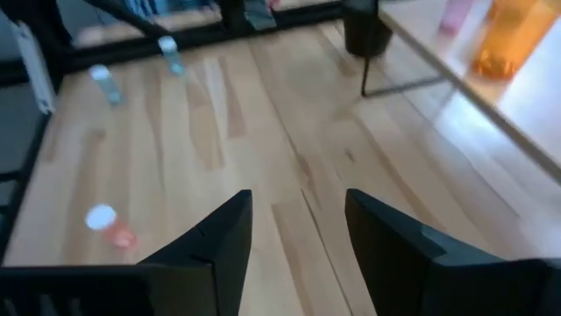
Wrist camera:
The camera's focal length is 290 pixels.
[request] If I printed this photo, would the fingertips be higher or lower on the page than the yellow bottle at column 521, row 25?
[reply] Lower
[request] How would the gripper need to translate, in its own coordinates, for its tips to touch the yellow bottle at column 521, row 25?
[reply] Right 0.190 m, up 0.075 m, forward 0.162 m
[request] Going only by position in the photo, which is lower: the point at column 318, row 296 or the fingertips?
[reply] The point at column 318, row 296
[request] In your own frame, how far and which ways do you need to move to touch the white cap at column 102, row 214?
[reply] Left 0.195 m, down 0.106 m, forward 0.159 m
